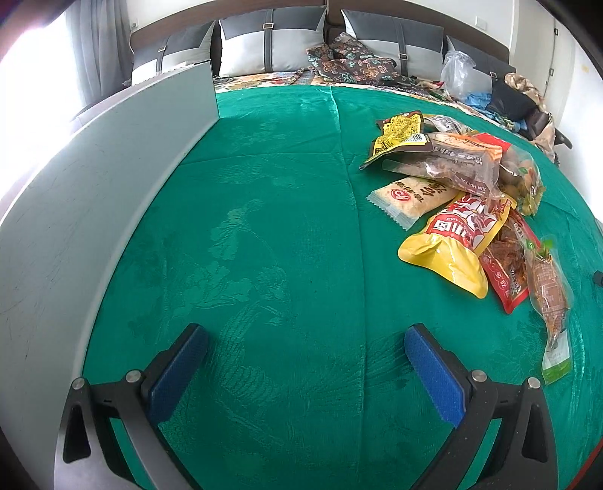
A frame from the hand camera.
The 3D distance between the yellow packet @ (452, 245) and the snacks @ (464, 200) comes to 2 inches.
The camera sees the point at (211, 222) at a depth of 6 inches.
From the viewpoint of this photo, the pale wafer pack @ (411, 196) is 6 inches away.
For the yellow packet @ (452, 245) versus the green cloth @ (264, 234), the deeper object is the green cloth.
